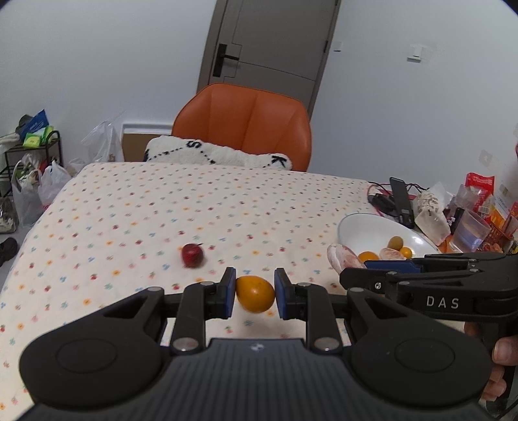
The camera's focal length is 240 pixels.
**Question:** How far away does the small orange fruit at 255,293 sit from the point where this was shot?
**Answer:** Around 139 millimeters.

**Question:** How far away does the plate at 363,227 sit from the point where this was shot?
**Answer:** Around 352 millimeters.

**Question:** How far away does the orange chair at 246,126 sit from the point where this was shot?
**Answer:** Around 816 millimeters.

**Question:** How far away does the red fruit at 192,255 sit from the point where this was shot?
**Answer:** Around 244 millimeters.

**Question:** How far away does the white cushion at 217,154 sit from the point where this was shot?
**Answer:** Around 731 millimeters.

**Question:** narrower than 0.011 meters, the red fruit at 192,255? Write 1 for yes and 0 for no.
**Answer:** 0

